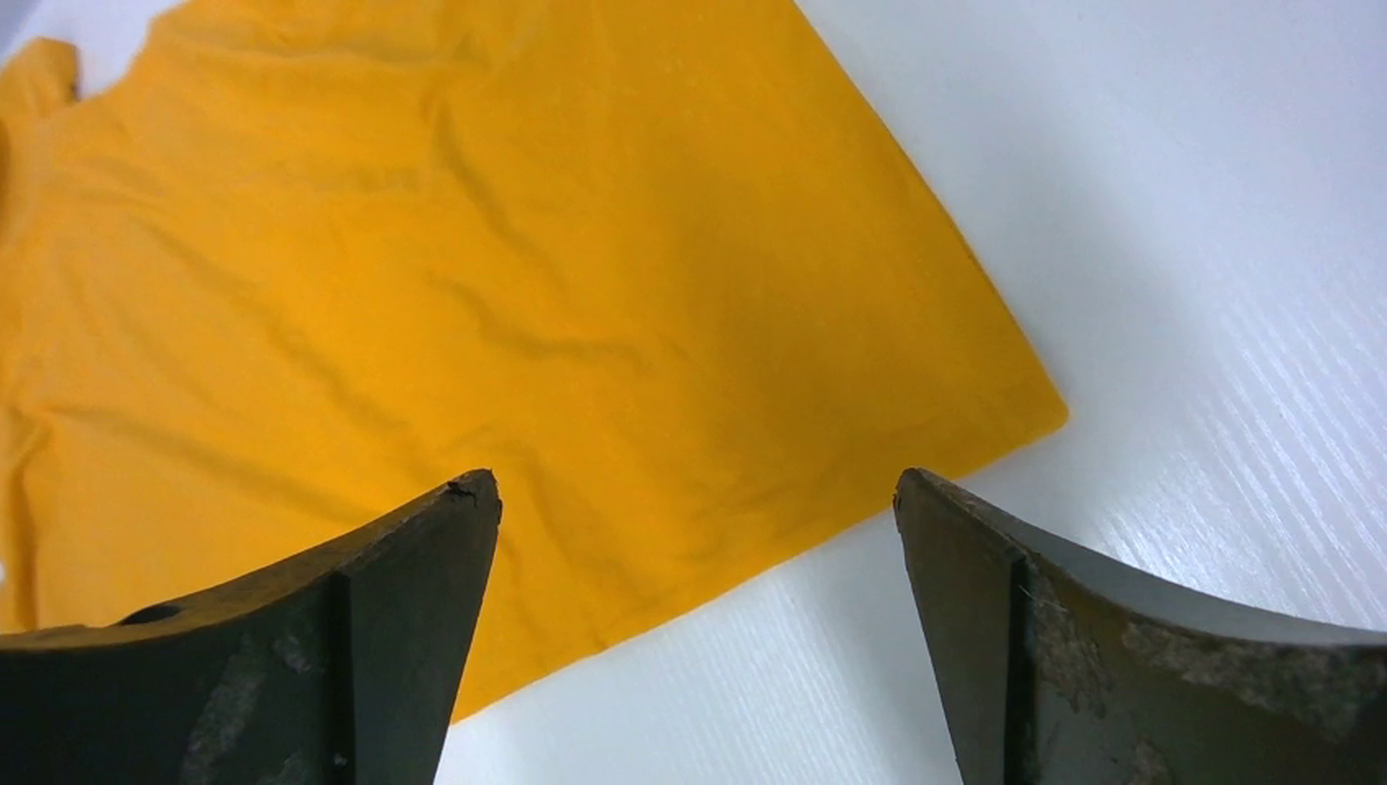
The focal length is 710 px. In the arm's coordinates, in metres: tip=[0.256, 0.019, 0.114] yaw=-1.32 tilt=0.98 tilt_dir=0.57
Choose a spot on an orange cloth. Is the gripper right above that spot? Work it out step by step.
Orange cloth: at (532, 237)
Where the gripper would land: (832, 462)
Gap right in the picture ≈ -0.127 m
Gap up in the picture ≈ 0.093 m
Picture right, in the arm's axes = (cos(yaw), sin(yaw)) = (cos(-1.32), sin(-1.32)) = (0.248, -0.969)
Picture up, in the arm's axes = (-sin(yaw), cos(yaw)) = (0.969, 0.248)
Move = gap right × picture right + gap up × picture up = -0.127 × (0.248, -0.969) + 0.093 × (0.969, 0.248) = (0.059, 0.146) m
Target = tip + move = (0.256, 0.019) + (0.059, 0.146) = (0.315, 0.165) m
Length of the move = √(0.059² + 0.146²) = 0.157 m
Lined up (within 0.02 m)? 0.157 ≥ 0.02, so no
